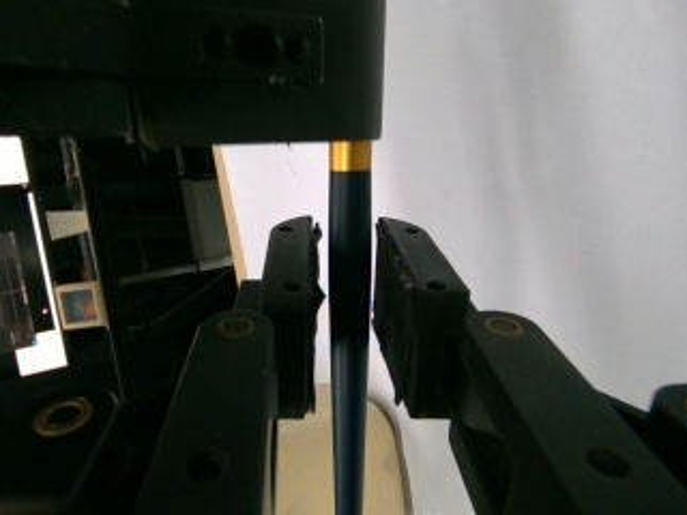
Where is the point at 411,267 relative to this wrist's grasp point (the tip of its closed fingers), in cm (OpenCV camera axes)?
(0.9, -0.5, -2.8)

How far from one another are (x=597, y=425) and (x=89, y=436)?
0.191 ft

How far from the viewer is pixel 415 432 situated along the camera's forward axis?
0.814ft

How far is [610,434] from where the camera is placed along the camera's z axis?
5.3 cm

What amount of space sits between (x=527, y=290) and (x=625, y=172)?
0.174 ft

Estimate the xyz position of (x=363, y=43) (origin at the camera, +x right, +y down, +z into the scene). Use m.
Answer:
(0.003, -0.031, 0.068)

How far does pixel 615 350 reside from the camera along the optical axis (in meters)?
0.149

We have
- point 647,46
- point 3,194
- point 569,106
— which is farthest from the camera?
point 3,194

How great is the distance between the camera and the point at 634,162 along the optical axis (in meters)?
0.134

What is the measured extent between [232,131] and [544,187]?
123 mm

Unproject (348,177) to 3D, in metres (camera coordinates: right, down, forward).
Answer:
(0.001, -0.014, 0.083)

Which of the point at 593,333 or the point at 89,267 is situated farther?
the point at 89,267

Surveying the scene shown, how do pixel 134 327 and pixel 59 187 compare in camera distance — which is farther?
pixel 134 327

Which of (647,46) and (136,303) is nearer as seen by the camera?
(647,46)

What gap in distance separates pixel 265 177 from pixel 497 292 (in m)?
0.228

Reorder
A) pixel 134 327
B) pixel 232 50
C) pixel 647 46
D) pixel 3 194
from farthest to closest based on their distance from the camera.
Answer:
pixel 134 327 → pixel 3 194 → pixel 647 46 → pixel 232 50

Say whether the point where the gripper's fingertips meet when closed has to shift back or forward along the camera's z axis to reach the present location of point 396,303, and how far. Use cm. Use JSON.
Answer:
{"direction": "back", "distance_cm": 2.5}

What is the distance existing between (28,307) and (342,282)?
1.588 metres

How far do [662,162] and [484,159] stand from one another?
60 millimetres

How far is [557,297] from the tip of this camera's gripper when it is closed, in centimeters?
8.5

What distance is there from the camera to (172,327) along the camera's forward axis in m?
1.809

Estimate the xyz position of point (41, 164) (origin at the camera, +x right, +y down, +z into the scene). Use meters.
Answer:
(-0.940, -0.291, 1.378)

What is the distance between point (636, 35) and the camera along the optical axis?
0.127m

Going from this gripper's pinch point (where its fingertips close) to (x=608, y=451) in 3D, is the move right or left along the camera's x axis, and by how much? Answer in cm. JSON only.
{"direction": "right", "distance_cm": 2.4}

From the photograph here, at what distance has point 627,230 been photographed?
139 millimetres

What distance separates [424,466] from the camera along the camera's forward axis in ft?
0.807

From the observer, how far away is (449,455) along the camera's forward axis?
227 mm
